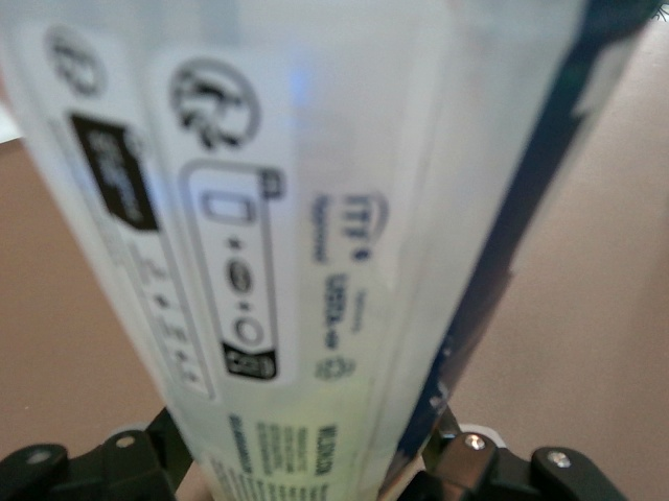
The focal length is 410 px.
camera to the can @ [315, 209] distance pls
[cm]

5.7 centimetres

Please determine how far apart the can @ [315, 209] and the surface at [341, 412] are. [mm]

38 millimetres

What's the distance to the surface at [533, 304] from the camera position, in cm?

26.4 centimetres

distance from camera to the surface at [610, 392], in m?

0.221 metres

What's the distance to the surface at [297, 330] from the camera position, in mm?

60 millimetres

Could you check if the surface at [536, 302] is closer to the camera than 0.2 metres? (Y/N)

N

